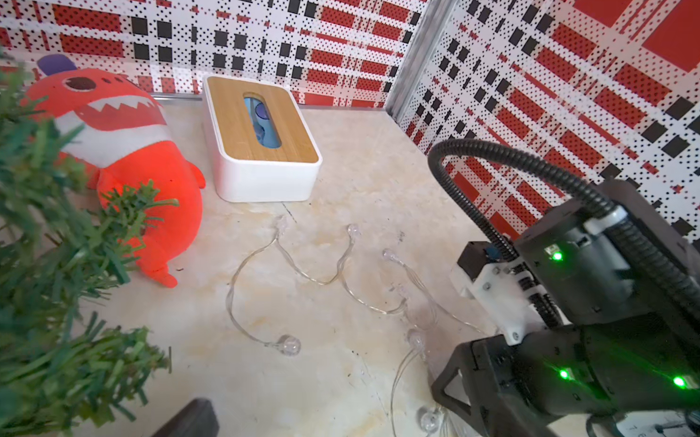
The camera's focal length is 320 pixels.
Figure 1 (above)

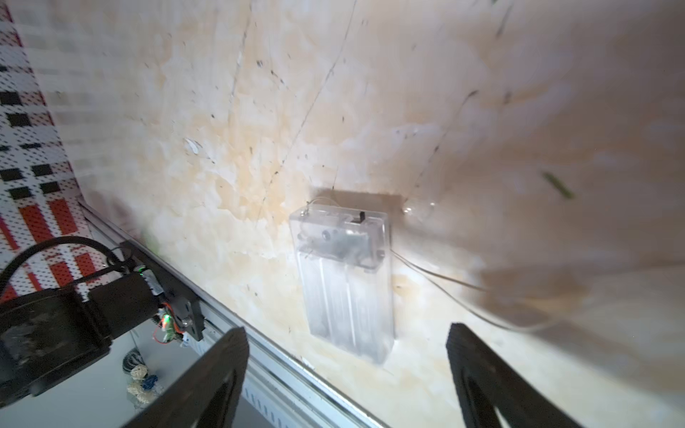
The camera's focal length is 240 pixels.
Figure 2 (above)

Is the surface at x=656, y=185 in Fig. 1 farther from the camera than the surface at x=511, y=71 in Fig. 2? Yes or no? Yes.
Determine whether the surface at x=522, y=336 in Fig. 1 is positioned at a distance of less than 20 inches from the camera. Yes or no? Yes.
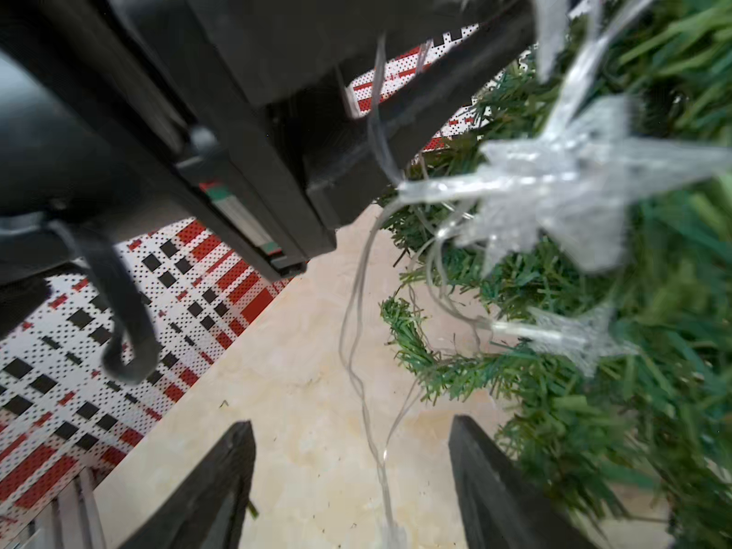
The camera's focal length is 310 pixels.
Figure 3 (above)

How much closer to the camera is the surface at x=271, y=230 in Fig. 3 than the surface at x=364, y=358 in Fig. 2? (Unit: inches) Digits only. 2.0
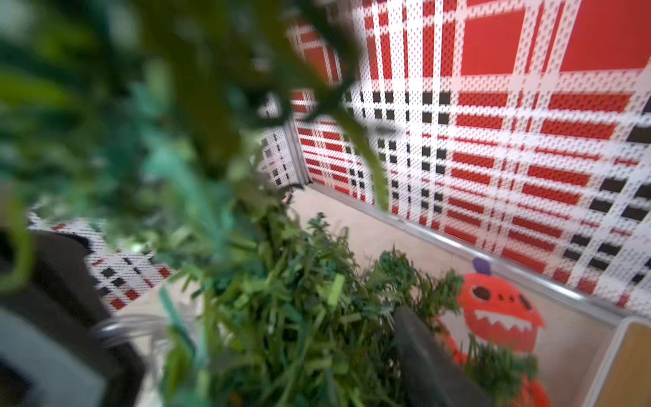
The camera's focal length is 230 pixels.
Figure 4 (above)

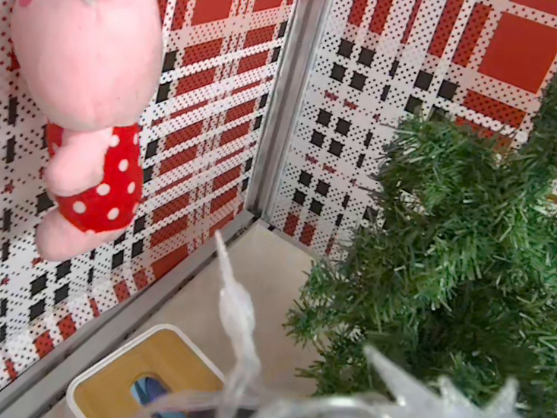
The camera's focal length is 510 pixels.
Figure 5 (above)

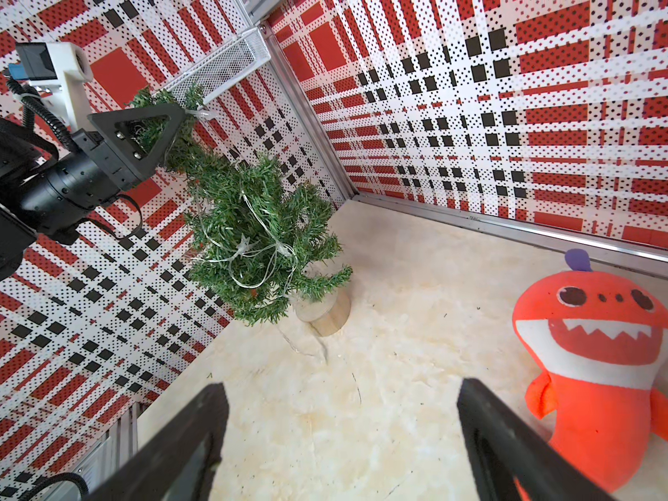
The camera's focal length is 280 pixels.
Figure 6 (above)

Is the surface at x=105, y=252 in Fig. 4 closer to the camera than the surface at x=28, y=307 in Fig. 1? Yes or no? No.
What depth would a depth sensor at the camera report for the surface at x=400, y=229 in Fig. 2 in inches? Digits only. 4.6
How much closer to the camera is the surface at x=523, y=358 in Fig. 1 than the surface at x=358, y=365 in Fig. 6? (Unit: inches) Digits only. 8.6
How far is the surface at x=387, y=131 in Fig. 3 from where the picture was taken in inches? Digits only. 3.1
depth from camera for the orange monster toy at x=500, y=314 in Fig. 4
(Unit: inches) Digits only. 11.1
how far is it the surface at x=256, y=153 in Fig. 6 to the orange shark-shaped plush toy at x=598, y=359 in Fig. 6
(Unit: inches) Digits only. 27.0
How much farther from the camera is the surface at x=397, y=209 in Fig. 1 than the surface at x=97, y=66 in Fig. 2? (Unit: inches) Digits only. 10.7
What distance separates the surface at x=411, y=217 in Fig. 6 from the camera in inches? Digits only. 24.6
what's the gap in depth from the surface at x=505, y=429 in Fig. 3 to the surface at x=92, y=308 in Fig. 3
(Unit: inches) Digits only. 9.4
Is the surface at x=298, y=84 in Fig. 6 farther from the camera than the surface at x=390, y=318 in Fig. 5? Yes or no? Yes.
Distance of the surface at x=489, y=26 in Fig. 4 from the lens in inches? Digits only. 12.1
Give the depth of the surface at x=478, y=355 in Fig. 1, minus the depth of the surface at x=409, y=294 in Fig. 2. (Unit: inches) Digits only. 4.6
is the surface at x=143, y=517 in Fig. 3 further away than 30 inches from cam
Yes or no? No.
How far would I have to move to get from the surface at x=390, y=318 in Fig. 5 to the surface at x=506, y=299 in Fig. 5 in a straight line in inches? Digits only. 3.2
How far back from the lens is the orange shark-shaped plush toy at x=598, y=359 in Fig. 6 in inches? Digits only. 9.7
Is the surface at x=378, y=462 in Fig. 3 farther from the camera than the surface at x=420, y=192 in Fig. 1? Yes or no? No.
